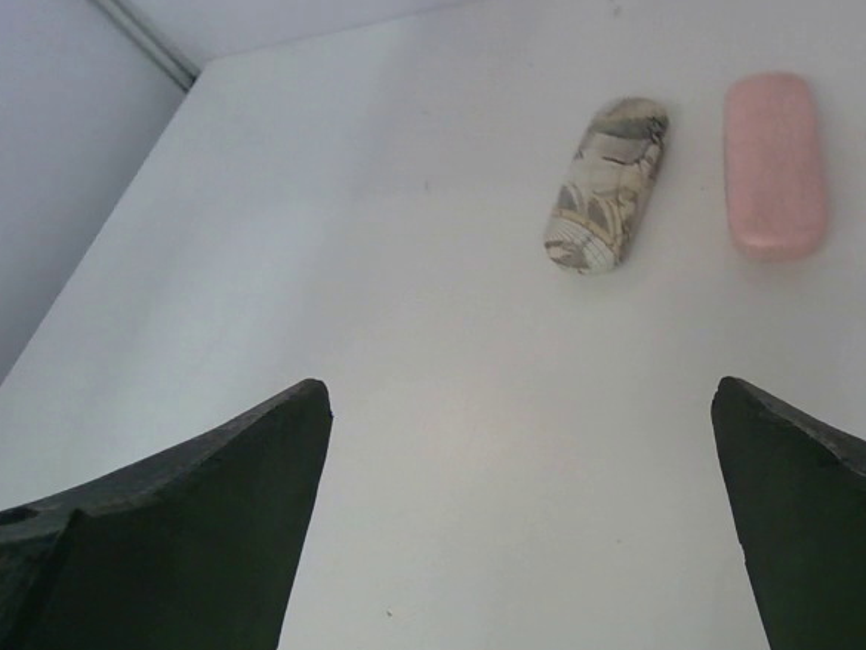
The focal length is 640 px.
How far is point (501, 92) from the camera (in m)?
0.618
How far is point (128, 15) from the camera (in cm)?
87.4
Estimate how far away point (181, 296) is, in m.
0.647
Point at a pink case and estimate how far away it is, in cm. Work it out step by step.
Pixel: (777, 194)
Edges: (726, 170), (820, 163)
Span in pixels = sqrt((820 - 726)^2 + (170 - 163)^2) = 94 px
Actual span: about 5.8 cm
Distance from the camera = focal length * actual span / span in pixels = 640 * 5.8 / 94 = 39.5 cm
